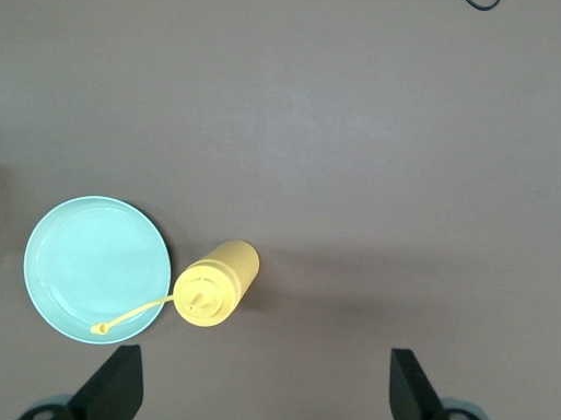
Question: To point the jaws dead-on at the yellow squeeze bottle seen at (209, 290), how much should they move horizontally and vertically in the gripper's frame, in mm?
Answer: 71 mm left and 48 mm down

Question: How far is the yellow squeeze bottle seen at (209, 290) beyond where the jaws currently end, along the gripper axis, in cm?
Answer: 23.3 cm

